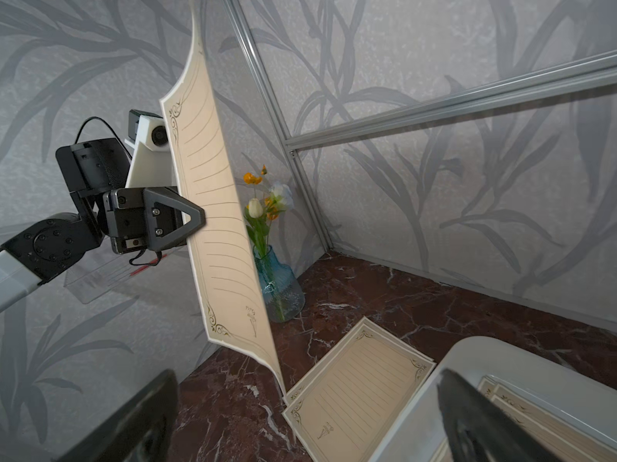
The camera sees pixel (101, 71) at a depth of five hundred eighty-three millimetres.
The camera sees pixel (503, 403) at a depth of three hundred ninety-nine millimetres.
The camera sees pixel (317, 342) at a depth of six hundred forty-two millimetres.
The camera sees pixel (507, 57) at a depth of three hundred eighty-five millimetres.
